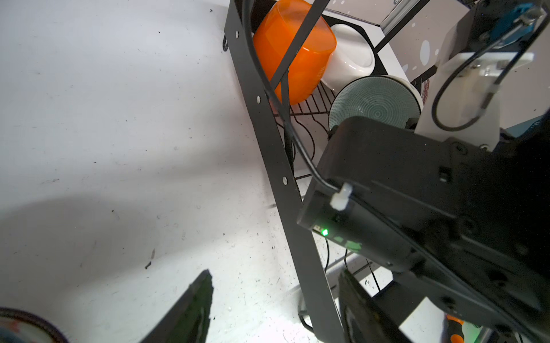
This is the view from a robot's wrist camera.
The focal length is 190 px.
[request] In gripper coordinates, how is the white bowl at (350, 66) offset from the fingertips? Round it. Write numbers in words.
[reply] right thirteen centimetres, up eight centimetres, forward twenty-eight centimetres
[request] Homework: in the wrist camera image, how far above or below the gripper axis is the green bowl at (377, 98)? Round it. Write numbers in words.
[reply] up five centimetres
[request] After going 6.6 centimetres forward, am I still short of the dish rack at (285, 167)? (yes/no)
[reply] yes
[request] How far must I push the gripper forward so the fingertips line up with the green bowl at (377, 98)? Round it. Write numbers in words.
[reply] twenty-one centimetres
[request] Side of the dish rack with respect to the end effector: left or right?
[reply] right
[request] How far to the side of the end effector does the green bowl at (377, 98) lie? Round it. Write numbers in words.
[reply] right fourteen centimetres
